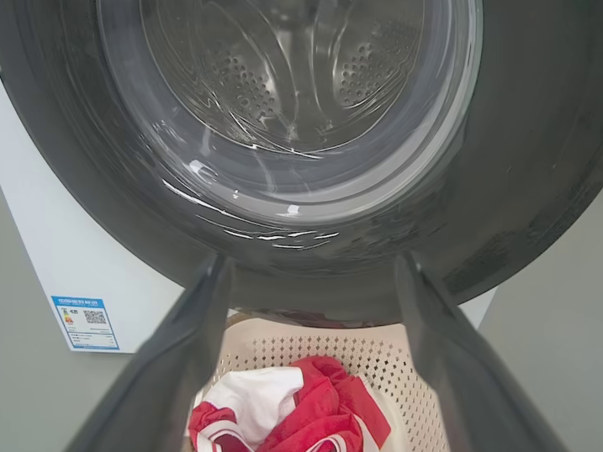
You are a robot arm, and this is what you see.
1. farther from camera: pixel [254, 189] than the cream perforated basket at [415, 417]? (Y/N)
N
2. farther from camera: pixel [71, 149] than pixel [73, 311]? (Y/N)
N
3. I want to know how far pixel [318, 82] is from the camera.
~43.1 cm
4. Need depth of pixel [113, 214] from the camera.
~43.9 cm
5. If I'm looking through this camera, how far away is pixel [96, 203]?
~43.2 cm
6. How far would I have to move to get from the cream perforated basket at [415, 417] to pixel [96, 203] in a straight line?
~47.1 cm
